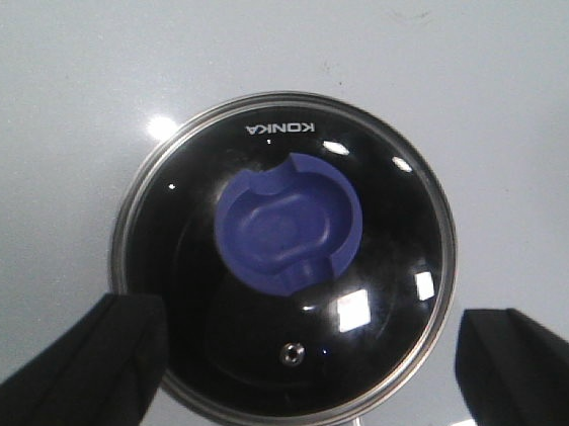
sensor-to-lid distance = 0.196 meters
the knob - width = 0.058 meters
camera-to-knob distance = 0.199 meters
